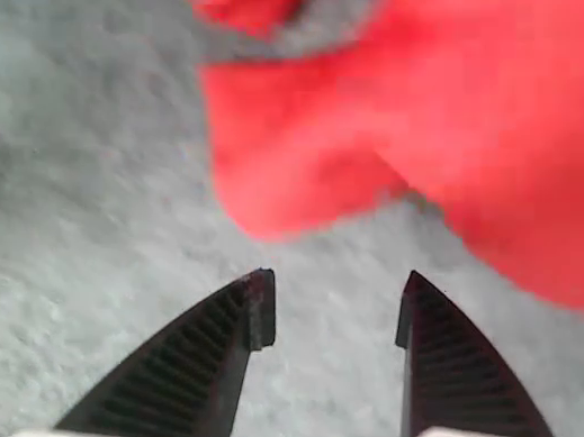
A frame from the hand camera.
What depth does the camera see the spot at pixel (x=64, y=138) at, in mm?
165 millimeters

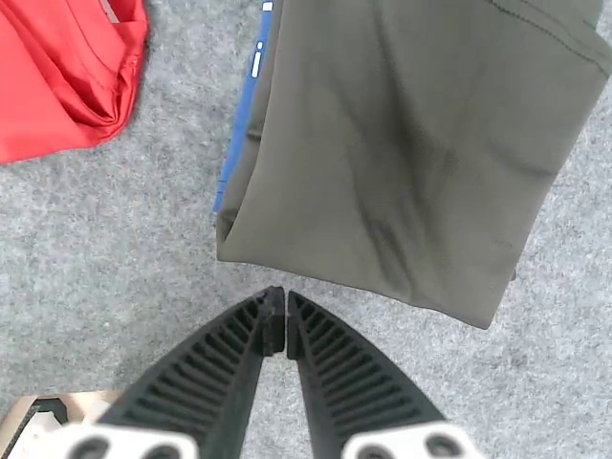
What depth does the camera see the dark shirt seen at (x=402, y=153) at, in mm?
214 millimeters

